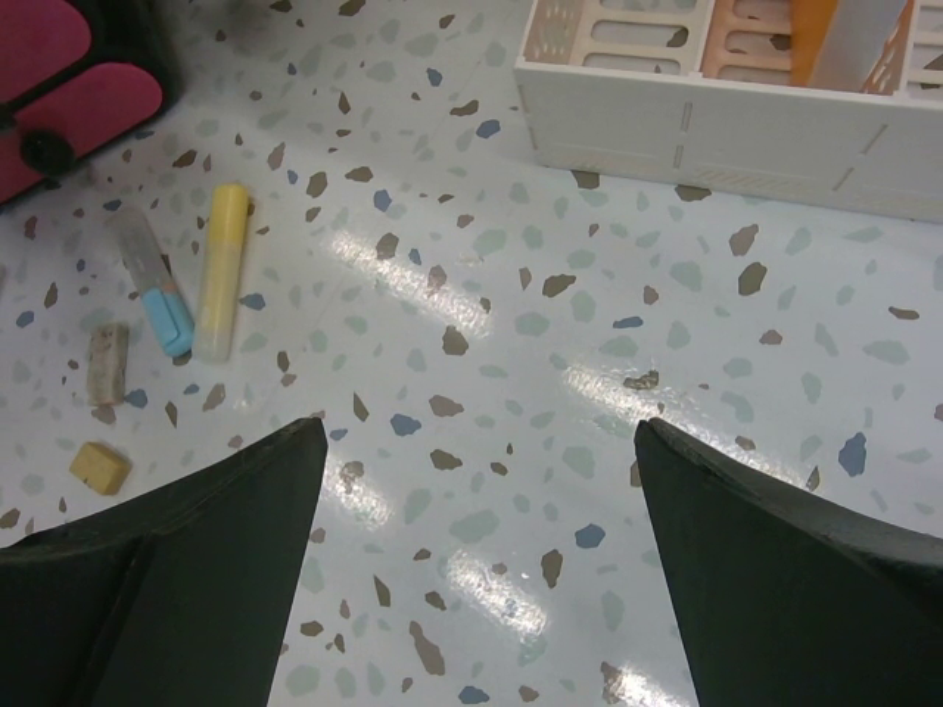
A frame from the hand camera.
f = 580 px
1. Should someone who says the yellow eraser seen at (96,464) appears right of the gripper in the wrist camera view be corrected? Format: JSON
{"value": "yes"}
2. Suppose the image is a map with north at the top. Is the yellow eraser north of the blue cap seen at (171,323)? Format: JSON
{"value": "no"}
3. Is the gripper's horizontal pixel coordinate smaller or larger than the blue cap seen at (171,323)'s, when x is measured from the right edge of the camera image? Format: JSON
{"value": "smaller"}
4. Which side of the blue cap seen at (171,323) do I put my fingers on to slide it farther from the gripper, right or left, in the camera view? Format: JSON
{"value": "right"}
